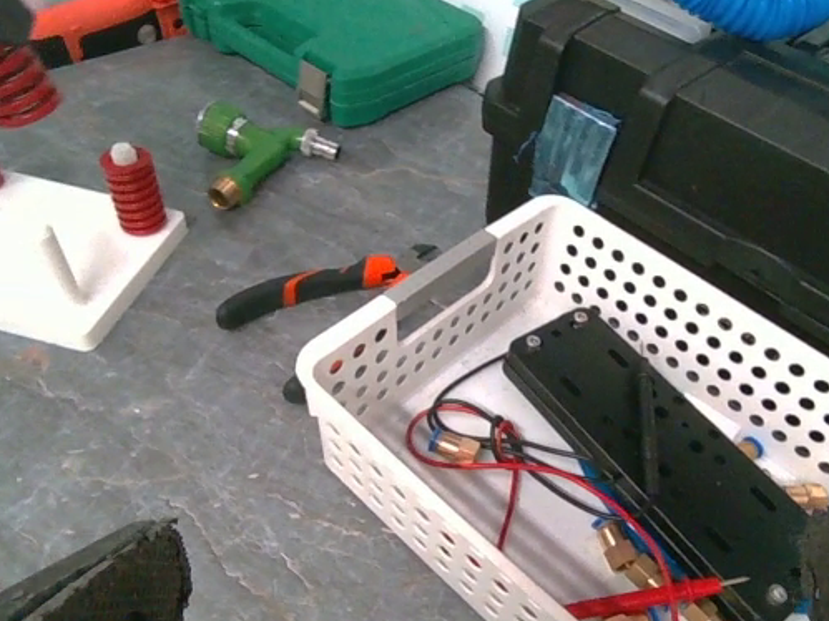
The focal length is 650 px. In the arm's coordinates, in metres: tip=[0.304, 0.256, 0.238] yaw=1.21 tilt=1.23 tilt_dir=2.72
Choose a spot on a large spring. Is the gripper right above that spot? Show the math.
Large spring: pixel (7, 77)
Spot straight below the gripper: below the image
Offset right in the image ≈ -0.184 m
Offset up in the image ≈ 0.204 m
Image right, in the arm's axes = (cos(yaw), sin(yaw)) = (cos(1.21), sin(1.21)) = (0.353, 0.936)
Image up, in the arm's axes = (-sin(yaw), cos(yaw)) = (-0.936, 0.353)
Move = offset right * image right + offset up * image up = -0.184 * (0.353, 0.936) + 0.204 * (-0.936, 0.353) = (-0.256, -0.100) m
Target = tip + move = (0.304, 0.256) + (-0.256, -0.100) = (0.048, 0.156) m
Length of the move = sqrt((-0.256)^2 + (-0.100)^2) = 0.275 m
Lined up (within 0.02 m)? 0.275 >= 0.02, so no
